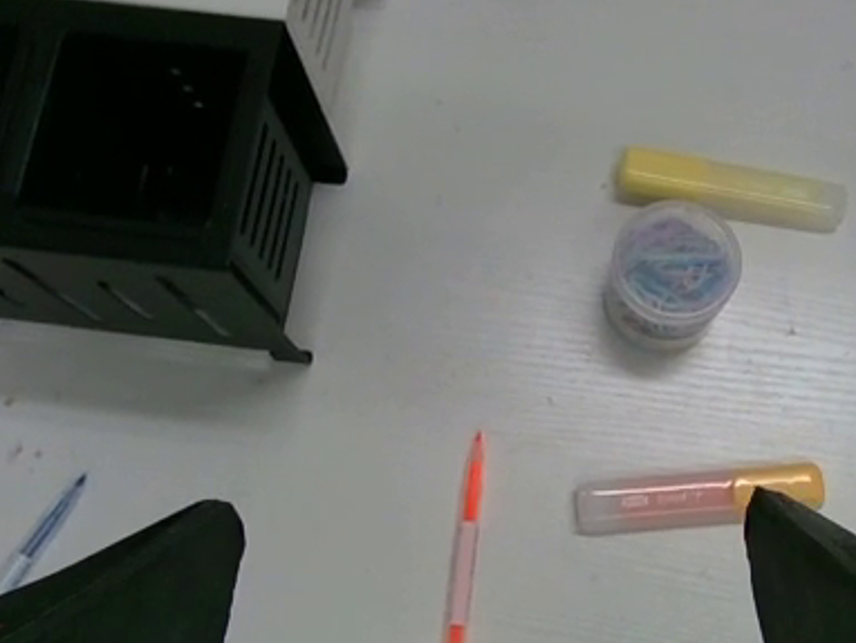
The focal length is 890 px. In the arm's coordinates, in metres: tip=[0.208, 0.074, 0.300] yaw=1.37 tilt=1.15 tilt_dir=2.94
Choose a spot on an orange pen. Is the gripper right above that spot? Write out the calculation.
Orange pen: at (464, 550)
Spot straight below the gripper: (520, 602)
Gap right in the picture ≈ -0.027 m
Gap up in the picture ≈ 0.025 m
Picture right, in the arm's axes = (cos(yaw), sin(yaw)) = (cos(1.37), sin(1.37)) = (0.199, 0.980)
Picture up, in the arm's axes = (-sin(yaw), cos(yaw)) = (-0.980, 0.199)
Move = gap right × picture right + gap up × picture up = -0.027 × (0.199, 0.980) + 0.025 × (-0.980, 0.199) = (-0.030, -0.021) m
Target = tip + move = (0.208, 0.074) + (-0.030, -0.021) = (0.178, 0.053) m
Length of the move = √((-0.030)² + (-0.021)²) = 0.037 m
Lined up (within 0.02 m)? 0.037 ≥ 0.02, so no
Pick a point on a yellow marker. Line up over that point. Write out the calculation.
Yellow marker: at (749, 193)
Spot straight below the gripper: (520, 602)
Gap right in the picture ≈ 0.119 m
Gap up in the picture ≈ 0.202 m
Picture right, in the arm's axes = (cos(yaw), sin(yaw)) = (cos(1.37), sin(1.37)) = (0.199, 0.980)
Picture up, in the arm's axes = (-sin(yaw), cos(yaw)) = (-0.980, 0.199)
Move = gap right × picture right + gap up × picture up = 0.119 × (0.199, 0.980) + 0.202 × (-0.980, 0.199) = (-0.174, 0.157) m
Target = tip + move = (0.208, 0.074) + (-0.174, 0.157) = (0.034, 0.231) m
Length of the move = √((-0.174)² + 0.157²) = 0.234 m
Lined up to begin with (within 0.02 m)? 0.234 ≥ 0.02, so no
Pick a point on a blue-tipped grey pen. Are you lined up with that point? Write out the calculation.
Blue-tipped grey pen: at (21, 561)
Spot straight below the gripper: (520, 602)
Gap right in the picture ≈ -0.243 m
Gap up in the picture ≈ 0.021 m
Picture right, in the arm's axes = (cos(yaw), sin(yaw)) = (cos(1.37), sin(1.37)) = (0.199, 0.980)
Picture up, in the arm's axes = (-sin(yaw), cos(yaw)) = (-0.980, 0.199)
Move = gap right × picture right + gap up × picture up = -0.243 × (0.199, 0.980) + 0.021 × (-0.980, 0.199) = (-0.069, -0.234) m
Target = tip + move = (0.208, 0.074) + (-0.069, -0.234) = (0.139, -0.160) m
Length of the move = √((-0.069)² + (-0.234)²) = 0.244 m
Lined up (within 0.02 m)? 0.244 ≥ 0.02, so no
